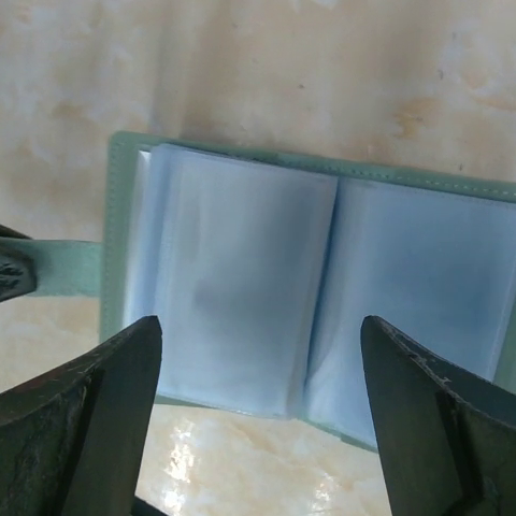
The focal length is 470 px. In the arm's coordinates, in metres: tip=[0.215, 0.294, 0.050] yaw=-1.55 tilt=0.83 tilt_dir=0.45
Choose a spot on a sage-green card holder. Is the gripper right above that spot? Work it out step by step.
Sage-green card holder: pixel (268, 244)
Spot straight below the gripper: (284, 312)
Gap right in the image ≈ -0.005 m
Gap up in the image ≈ 0.024 m
Image right, in the arm's axes = (cos(yaw), sin(yaw)) = (cos(-1.55), sin(-1.55)) = (0.021, -1.000)
Image up, in the arm's axes = (-sin(yaw), cos(yaw)) = (1.000, 0.021)
Move = gap right × image right + gap up × image up = -0.005 × (0.021, -1.000) + 0.024 × (1.000, 0.021) = (0.024, 0.006) m
Target = tip + move = (0.215, 0.294) + (0.024, 0.006) = (0.239, 0.300) m
Distance to move = √(0.024² + 0.006²) = 0.025 m
Lined up (within 0.02 m)? 0.025 ≥ 0.02, so no
